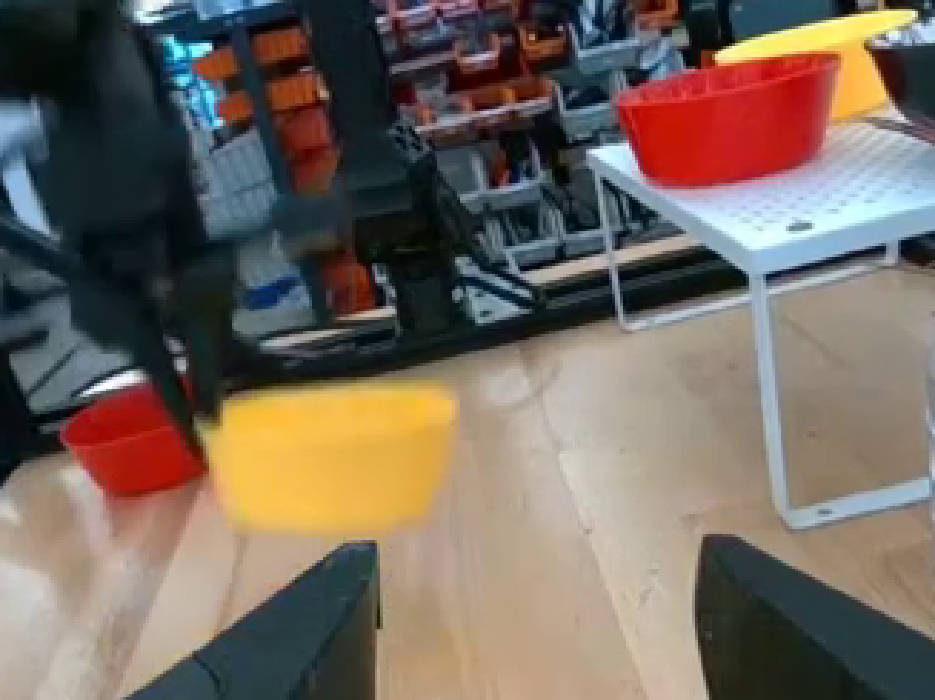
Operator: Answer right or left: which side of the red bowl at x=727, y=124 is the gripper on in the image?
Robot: left
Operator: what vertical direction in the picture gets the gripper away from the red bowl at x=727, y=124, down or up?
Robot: down
